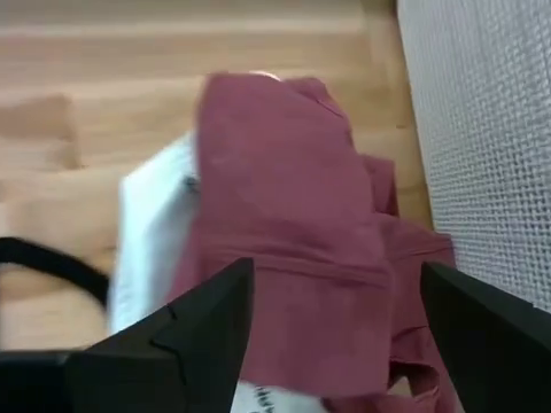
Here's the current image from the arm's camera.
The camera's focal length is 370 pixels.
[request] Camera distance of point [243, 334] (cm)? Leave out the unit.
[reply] 9.4
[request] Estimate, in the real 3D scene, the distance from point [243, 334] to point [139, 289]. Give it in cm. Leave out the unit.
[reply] 10.3
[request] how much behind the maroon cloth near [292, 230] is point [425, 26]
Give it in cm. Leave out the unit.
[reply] 4.4
